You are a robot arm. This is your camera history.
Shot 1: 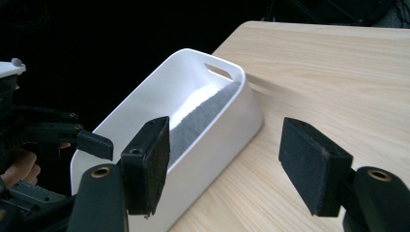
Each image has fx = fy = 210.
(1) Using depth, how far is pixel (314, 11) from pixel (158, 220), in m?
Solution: I get 1.367 metres.
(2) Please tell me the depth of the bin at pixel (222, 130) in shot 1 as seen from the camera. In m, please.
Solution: It's about 0.247 metres away.
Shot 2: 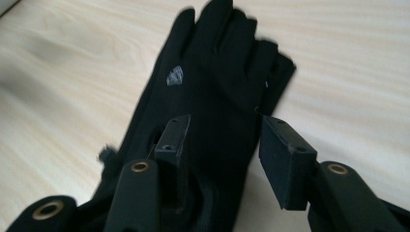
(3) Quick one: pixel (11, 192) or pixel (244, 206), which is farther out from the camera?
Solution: That would be pixel (11, 192).
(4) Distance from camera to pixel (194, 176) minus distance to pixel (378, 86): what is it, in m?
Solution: Estimated -0.041 metres.
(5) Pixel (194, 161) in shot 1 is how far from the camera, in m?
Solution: About 0.240 metres.
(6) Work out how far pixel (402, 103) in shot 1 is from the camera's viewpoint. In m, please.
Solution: The camera is 0.234 metres from pixel (402, 103) in shot 1.
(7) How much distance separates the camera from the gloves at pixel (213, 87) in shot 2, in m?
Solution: It's about 0.159 metres away.
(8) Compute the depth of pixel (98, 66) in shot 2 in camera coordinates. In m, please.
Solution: About 0.223 metres from the camera.
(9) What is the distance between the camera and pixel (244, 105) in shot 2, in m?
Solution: Approximately 0.154 metres.
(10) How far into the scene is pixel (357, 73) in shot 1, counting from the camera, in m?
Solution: It's roughly 0.281 metres from the lens.
